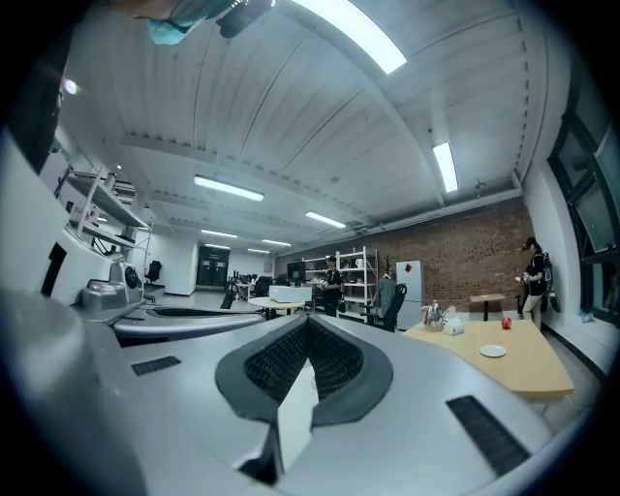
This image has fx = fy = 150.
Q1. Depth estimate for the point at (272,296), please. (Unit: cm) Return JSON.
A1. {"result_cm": 245.9}

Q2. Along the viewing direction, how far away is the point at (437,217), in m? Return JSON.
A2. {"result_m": 2.670}

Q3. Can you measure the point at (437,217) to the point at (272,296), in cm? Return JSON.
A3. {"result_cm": 388.5}

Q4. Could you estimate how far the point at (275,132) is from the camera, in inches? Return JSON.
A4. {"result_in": 60.5}

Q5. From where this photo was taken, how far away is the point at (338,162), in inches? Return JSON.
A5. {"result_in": 80.7}

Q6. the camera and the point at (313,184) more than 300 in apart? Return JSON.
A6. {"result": false}

